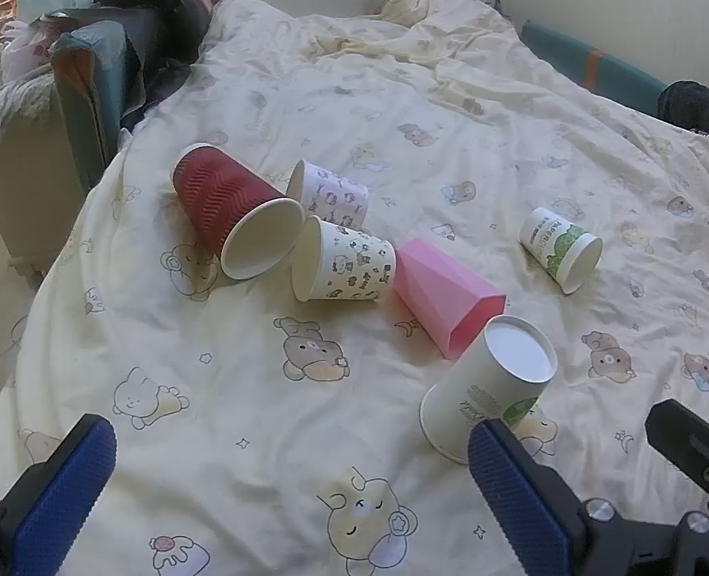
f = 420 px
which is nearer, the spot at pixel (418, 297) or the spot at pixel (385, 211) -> The closer one is the spot at pixel (418, 297).
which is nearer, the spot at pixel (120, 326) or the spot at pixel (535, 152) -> The closer one is the spot at pixel (120, 326).
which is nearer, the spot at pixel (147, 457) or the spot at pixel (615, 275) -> The closer one is the spot at pixel (147, 457).
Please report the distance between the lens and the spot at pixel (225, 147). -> It's about 482 millimetres away.
